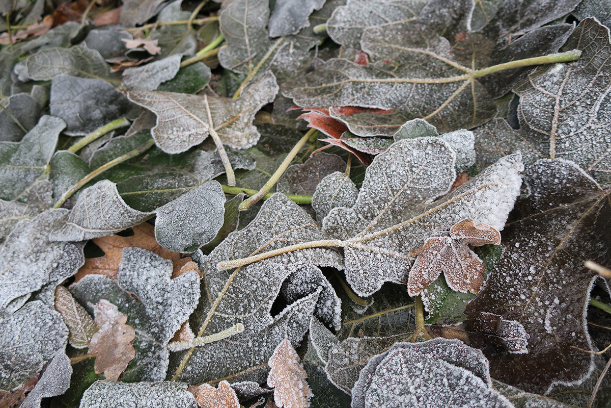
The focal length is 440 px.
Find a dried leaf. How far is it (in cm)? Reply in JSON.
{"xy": [197, 120], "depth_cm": 30.9}
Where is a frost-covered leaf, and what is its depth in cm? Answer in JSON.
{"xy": [414, 209], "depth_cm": 24.4}
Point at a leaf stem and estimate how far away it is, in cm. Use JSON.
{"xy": [277, 252], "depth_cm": 23.9}
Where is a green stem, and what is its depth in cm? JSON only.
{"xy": [102, 171], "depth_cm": 31.1}
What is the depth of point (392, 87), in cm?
29.4
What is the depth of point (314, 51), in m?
0.352
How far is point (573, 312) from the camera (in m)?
0.215
